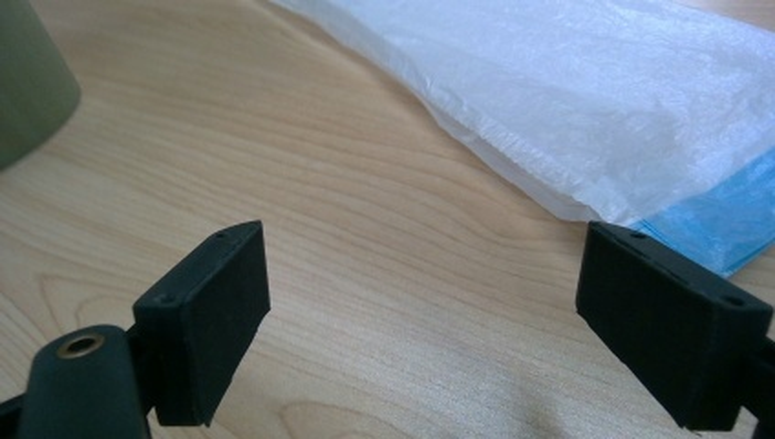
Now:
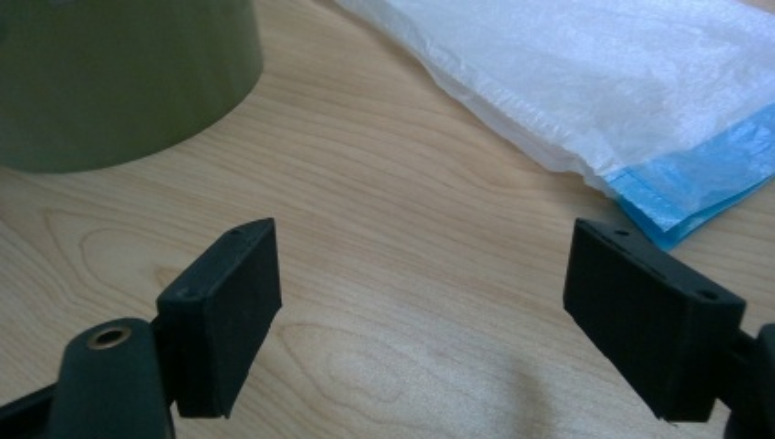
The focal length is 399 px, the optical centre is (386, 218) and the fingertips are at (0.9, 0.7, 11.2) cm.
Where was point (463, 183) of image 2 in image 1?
[469, 236]
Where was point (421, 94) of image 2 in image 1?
[423, 135]
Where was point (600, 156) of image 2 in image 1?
[614, 208]
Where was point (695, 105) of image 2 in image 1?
[709, 139]
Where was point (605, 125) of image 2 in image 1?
[617, 170]
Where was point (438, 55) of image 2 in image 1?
[439, 95]
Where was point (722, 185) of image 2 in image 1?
[747, 235]
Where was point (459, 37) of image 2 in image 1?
[460, 74]
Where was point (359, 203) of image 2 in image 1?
[361, 261]
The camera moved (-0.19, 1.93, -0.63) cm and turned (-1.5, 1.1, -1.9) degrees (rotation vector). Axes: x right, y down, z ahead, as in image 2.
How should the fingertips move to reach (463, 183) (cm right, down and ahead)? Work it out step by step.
Same point in image 1: (469, 236)
Lens distortion: small
With the camera's turn undone = (469, 236) rotated by (1.5, -1.1, 1.9) degrees = (461, 228)
Disparity in y = 228 − 183 = 45 px
Pixels from centre = 228 − 218 = 10 px
Depth = (focal length × move down − pixels from centre × move ahead) / disparity = (399 × 1.93 − 10 × (-0.63)) / 45 = (770.07 − (-6.3)) / 45 = 776.37 / 45 = 17.3 cm
Right of the camera = (x − centre x) × depth / focal length = (463 − 386) × 17.3 / 399 = 3.3 cm
Down from the camera = (y − centre y) × depth / focal length = (183 − 218) × 17.3 / 399 = -1.5 cm
Offset = (right, down, depth) − fingertips = (3.3, -1.5, 17.3) − (0.9, 0.7, 11.2) = (2.4, -2.2, 6.1) cm
Is that point where the fingertips would close? no
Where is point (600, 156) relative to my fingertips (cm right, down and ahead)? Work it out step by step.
Same point in image 1: (614, 208)
Lens distortion: small
With the camera's turn undone = (614, 208) rotated by (1.5, -1.1, 1.9) degrees = (604, 205)
Disparity in y = 205 − 156 = 49 px
Pixels from centre = 205 − 218 = -13 px
Depth = (focal length × move down − pixels from centre × move ahead) / disparity = (399 × 1.93 − (-13) × (-0.63)) / 49 = (770.07 − 8.19) / 49 = 761.88 / 49 = 15.5 cm
Right of the camera = (x − centre x) × depth / focal length = (600 − 386) × 15.5 / 399 = 8.3 cm
Down from the camera = (y − centre y) × depth / focal length = (156 − 218) × 15.5 / 399 = -2.4 cm
Offset = (right, down, depth) − fingertips = (8.3, -2.4, 15.5) − (0.9, 0.7, 11.2) = (7.4, -3.1, 4.3) cm
Is that point where the fingertips would close? no
